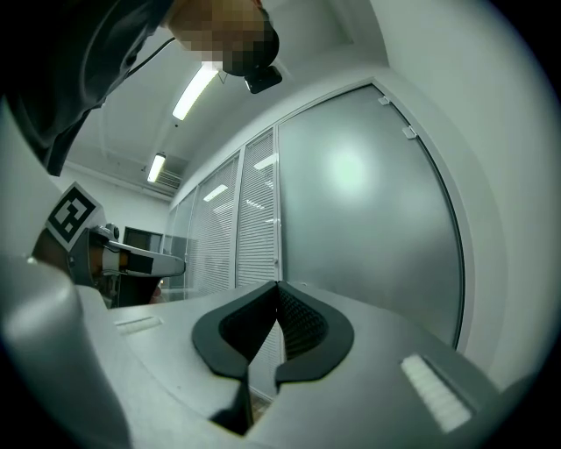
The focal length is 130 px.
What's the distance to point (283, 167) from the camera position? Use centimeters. The distance between the lens and point (283, 167) is 85.2 centimeters.
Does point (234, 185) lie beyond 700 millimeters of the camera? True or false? True
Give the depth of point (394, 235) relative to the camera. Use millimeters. Point (394, 235) lies at roughly 439 millimeters from the camera.
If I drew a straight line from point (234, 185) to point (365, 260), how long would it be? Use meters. The direct distance between point (234, 185) and point (365, 260) works out to 1.142 meters.
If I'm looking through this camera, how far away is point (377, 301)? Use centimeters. From where the picture was taken, point (377, 301) is about 42.5 centimeters away.
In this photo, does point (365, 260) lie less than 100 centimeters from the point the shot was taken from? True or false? True
